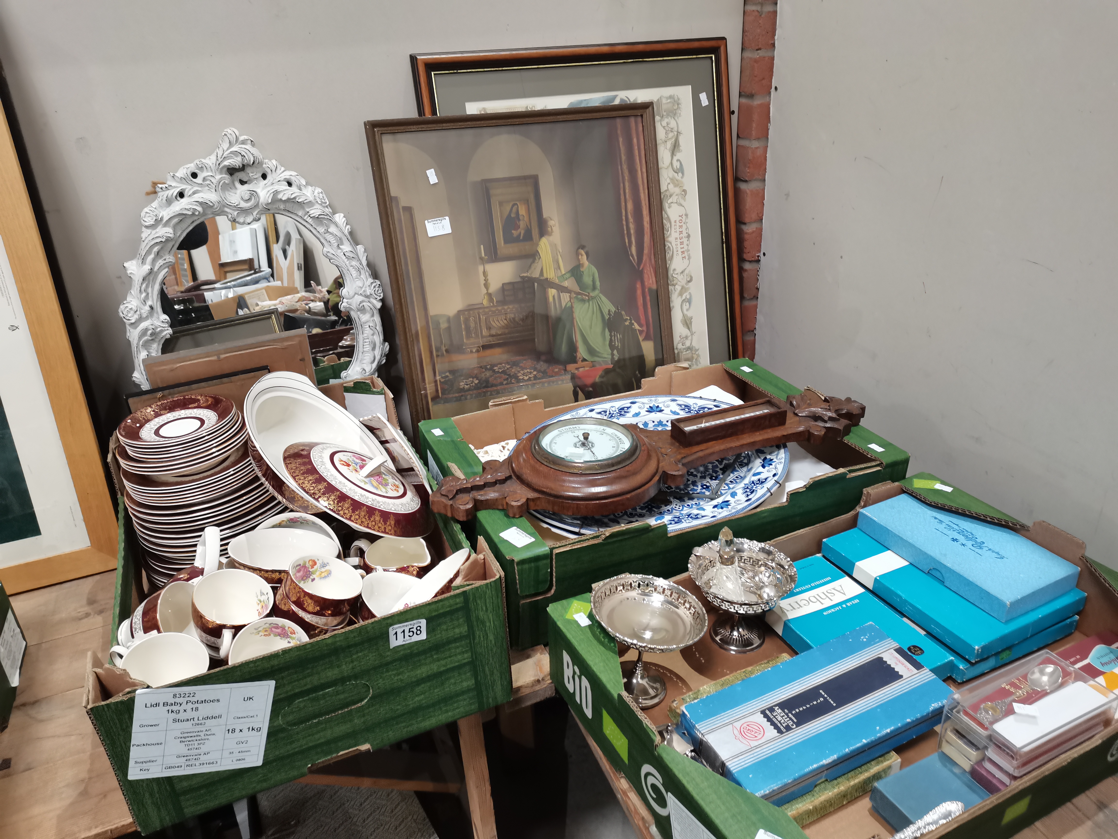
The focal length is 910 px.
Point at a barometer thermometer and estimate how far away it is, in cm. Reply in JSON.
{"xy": [635, 455], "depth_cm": 118.3}
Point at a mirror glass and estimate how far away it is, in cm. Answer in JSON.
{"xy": [248, 283], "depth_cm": 139.5}
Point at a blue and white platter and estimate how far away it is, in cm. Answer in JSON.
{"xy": [700, 484], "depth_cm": 129.3}
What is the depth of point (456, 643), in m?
1.042
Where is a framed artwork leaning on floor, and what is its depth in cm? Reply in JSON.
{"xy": [522, 254], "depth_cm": 151.3}
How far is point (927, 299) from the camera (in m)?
1.392
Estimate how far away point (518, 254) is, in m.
1.510
